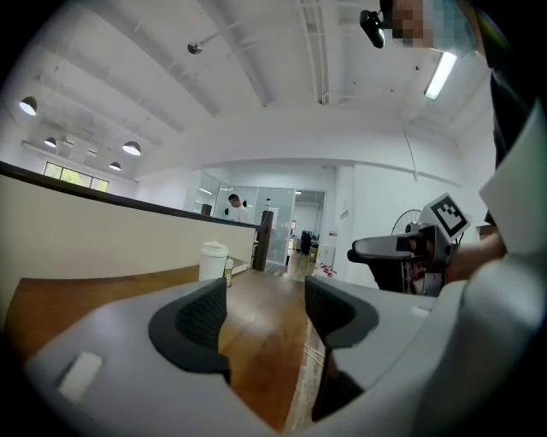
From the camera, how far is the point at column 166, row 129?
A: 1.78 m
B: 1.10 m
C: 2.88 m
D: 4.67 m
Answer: C
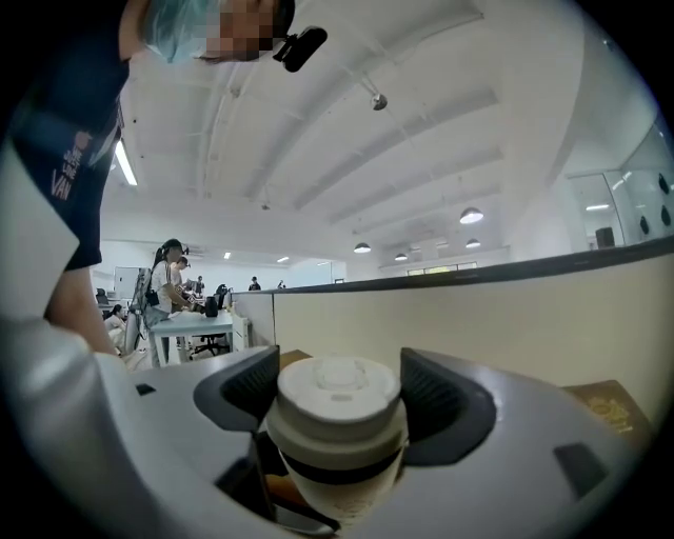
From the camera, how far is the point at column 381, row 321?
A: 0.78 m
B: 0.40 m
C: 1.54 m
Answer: B
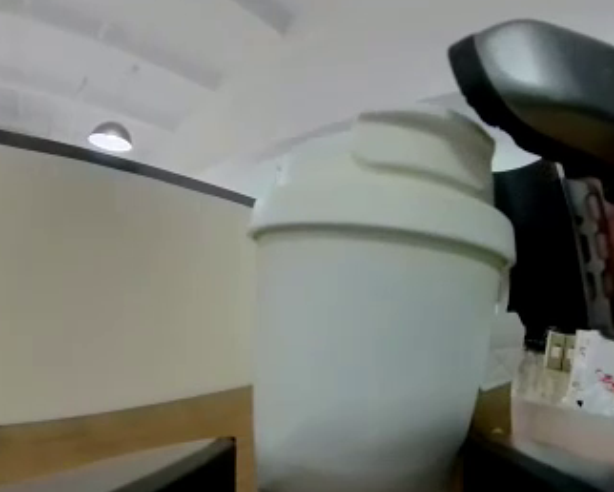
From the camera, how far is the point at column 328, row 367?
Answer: 0.06 m
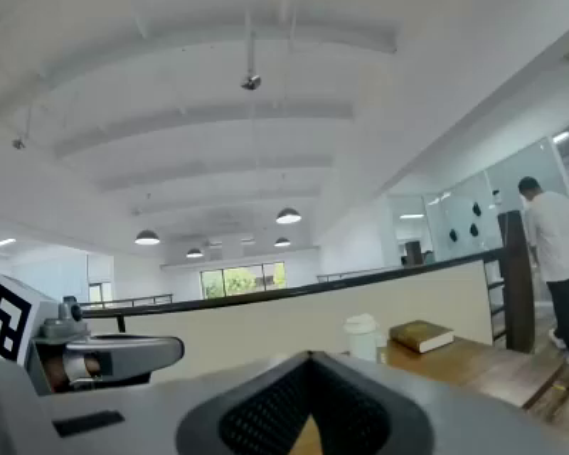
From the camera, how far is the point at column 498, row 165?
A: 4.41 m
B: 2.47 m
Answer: B
